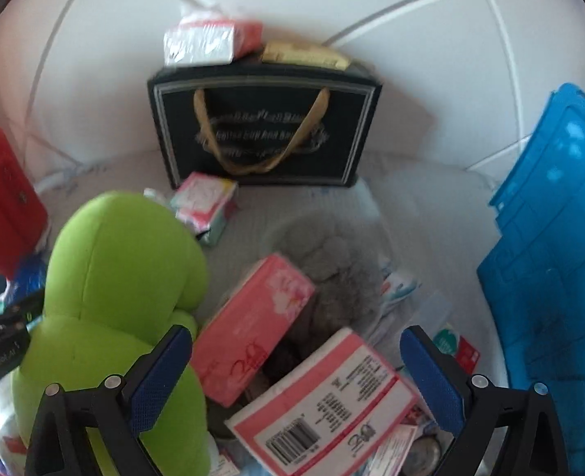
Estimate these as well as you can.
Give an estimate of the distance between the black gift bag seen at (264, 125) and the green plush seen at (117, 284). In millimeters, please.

Around 238 mm.

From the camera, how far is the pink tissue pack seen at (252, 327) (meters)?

It's about 0.160 m away.

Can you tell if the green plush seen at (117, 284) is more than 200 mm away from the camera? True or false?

false

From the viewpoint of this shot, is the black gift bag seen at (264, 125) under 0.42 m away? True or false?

true

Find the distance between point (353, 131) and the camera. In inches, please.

Close to 11.7 in.

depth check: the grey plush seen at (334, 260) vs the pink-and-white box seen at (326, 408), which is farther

The more distant is the grey plush.

